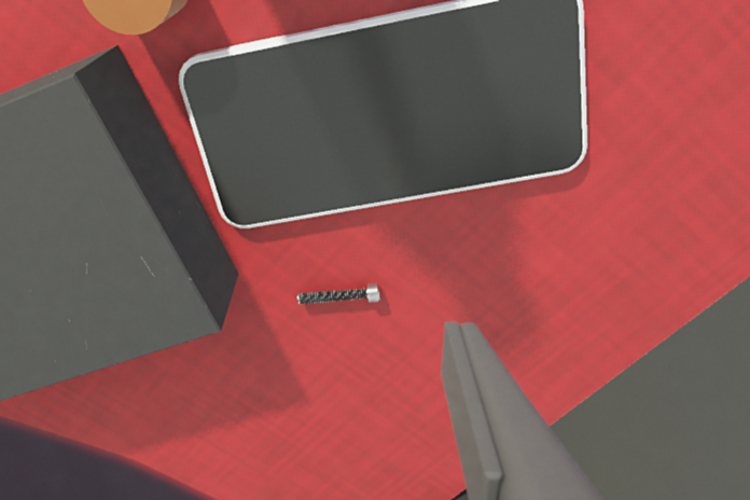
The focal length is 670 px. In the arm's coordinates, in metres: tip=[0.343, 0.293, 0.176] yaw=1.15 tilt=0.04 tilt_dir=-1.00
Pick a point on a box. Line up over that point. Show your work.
Box: at (43, 240)
Spot straight below the gripper: (278, 55)
Offset right in the image ≈ -0.089 m
Offset up in the image ≈ -0.061 m
Image right, in the arm's axes = (cos(yaw), sin(yaw)) = (cos(1.15), sin(1.15)) = (0.408, 0.913)
Image up, in the arm's axes = (-sin(yaw), cos(yaw)) = (-0.913, 0.408)
Move = offset right × image right + offset up × image up = -0.089 × (0.408, 0.913) + (-0.061) × (-0.913, 0.408) = (0.019, -0.106) m
Goal = tip + move = (0.343, 0.293) + (0.019, -0.106) = (0.362, 0.187) m
Distance to move = √(0.019² + (-0.106)²) = 0.108 m
Already lined up (within 0.02 m)? 0.108 ≥ 0.02, so no
